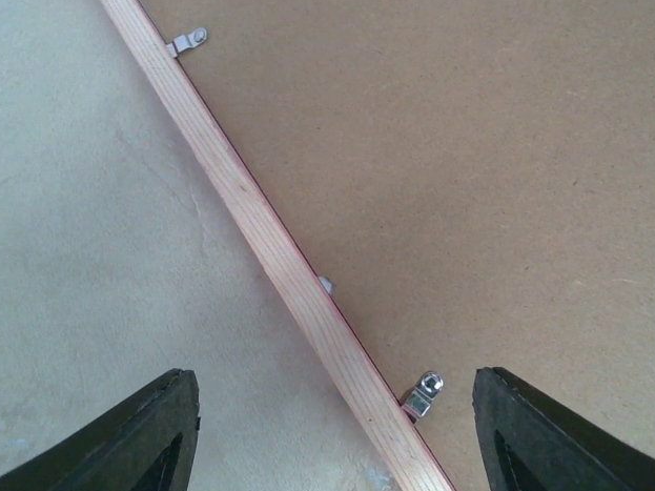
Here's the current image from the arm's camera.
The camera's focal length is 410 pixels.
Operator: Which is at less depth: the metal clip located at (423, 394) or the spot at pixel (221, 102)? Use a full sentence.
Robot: Comparing how far the metal clip located at (423, 394) and the spot at pixel (221, 102) are from the camera, the nearer is the metal clip located at (423, 394).
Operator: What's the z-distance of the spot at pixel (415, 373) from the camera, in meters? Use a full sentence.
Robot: Measured from the camera, the spot at pixel (415, 373) is 0.160 meters away.
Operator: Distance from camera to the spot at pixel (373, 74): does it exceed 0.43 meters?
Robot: No.
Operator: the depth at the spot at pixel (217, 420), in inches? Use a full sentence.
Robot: Measured from the camera, the spot at pixel (217, 420) is 6.6 inches away.
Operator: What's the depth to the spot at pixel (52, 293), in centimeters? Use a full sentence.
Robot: The spot at pixel (52, 293) lies at roughly 19.0 centimeters from the camera.
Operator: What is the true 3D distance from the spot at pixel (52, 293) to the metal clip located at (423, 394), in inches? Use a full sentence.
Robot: The actual distance between the spot at pixel (52, 293) and the metal clip located at (423, 394) is close to 6.8 inches.
